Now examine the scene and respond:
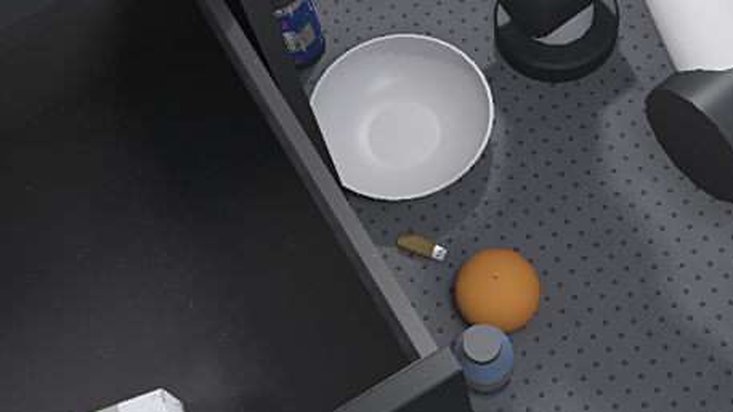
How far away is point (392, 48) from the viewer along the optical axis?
100.8 centimetres

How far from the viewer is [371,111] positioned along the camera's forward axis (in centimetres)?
101.8

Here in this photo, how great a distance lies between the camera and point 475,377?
0.83 metres

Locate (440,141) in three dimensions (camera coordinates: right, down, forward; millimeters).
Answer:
(73, -64, 994)

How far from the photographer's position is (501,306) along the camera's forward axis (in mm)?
859

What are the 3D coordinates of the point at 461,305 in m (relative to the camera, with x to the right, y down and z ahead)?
(0.083, 0.086, 0.882)

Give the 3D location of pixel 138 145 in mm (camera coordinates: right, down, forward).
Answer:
(-143, -38, 634)

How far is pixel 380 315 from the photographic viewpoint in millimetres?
568

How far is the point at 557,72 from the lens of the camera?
3.222ft

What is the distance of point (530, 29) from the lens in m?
0.94

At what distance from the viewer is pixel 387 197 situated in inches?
36.63

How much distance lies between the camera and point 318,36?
102.9cm
